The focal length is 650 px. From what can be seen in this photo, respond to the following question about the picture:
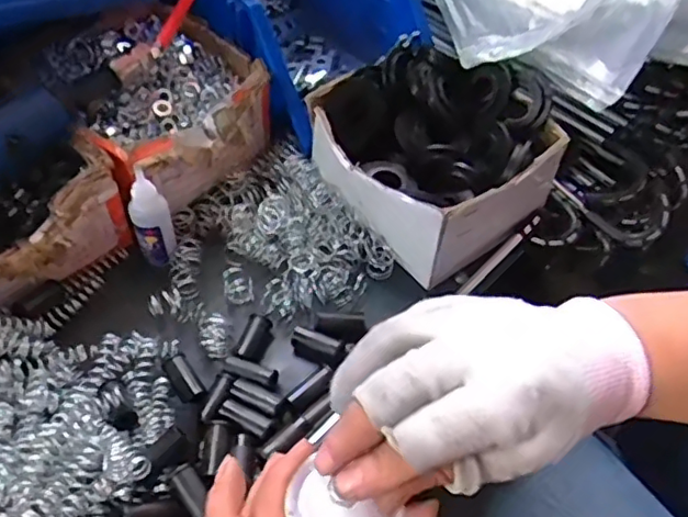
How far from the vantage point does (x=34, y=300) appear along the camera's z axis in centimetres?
39.6

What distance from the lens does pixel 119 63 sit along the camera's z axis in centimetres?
45.1

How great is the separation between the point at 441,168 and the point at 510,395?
9.39 inches

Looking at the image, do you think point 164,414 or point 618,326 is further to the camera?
point 164,414

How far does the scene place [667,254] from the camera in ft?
1.941

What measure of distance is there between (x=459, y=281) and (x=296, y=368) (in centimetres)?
13.5

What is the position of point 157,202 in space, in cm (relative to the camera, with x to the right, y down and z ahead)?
(-12.3, -3.7, 42.5)

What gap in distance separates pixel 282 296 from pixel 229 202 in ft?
0.319

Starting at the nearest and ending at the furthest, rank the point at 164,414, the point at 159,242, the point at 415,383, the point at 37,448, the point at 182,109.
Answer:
1. the point at 415,383
2. the point at 37,448
3. the point at 164,414
4. the point at 159,242
5. the point at 182,109

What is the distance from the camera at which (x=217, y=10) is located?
1.658 feet

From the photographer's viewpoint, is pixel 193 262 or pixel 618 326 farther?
pixel 193 262

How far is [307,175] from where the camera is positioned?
1.575ft

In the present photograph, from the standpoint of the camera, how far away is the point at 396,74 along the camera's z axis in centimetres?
47.7

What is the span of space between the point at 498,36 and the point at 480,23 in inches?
0.93

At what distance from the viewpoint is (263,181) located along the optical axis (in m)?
0.492

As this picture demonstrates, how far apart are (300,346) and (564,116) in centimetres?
28.9

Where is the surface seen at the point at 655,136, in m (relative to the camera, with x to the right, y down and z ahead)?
(0.230, -0.090, 0.487)

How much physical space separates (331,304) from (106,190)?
0.164 metres

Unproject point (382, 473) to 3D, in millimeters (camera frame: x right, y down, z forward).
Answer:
(15, 85, 252)

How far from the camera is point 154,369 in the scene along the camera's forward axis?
39.3cm

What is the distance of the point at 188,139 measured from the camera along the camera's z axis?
0.454 meters

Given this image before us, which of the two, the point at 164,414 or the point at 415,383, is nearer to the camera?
the point at 415,383

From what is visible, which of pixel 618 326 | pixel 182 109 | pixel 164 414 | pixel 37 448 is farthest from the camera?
pixel 182 109
